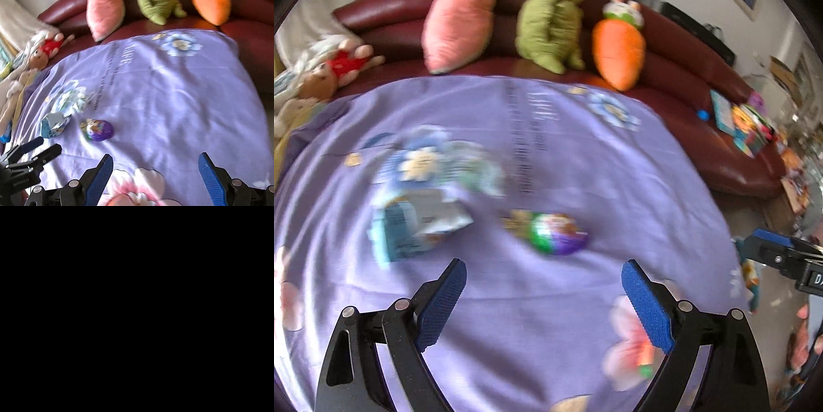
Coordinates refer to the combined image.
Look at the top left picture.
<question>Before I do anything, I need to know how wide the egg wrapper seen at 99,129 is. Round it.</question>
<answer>5cm</answer>
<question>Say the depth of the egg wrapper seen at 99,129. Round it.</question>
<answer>27cm</answer>
